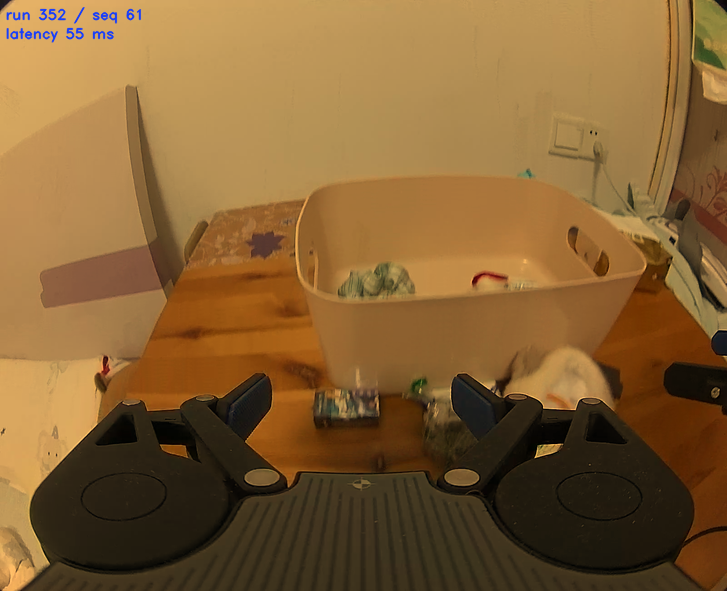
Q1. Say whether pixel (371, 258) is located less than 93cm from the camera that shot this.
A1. Yes.

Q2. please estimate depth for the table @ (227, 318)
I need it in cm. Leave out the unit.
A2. 36.6

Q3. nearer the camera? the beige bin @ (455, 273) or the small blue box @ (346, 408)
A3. small blue box

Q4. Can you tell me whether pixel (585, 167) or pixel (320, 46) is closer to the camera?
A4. pixel (320, 46)

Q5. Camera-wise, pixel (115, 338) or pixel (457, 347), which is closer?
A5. pixel (457, 347)

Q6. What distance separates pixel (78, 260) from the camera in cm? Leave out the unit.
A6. 49.8

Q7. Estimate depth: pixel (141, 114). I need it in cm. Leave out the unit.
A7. 45.4

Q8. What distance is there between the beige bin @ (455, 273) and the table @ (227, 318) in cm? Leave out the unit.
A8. 27.4

